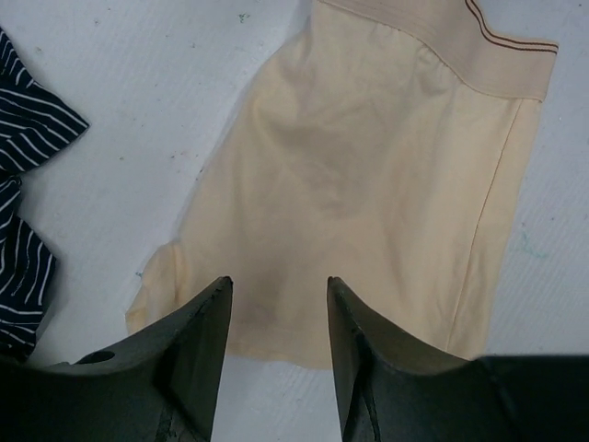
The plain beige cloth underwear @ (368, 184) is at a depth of 8.3 inches.
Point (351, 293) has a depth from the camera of 4.8 inches.
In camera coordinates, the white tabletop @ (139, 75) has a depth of 7.9 inches.
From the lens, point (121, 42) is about 7.8 inches away.
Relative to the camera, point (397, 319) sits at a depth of 8.6 inches.
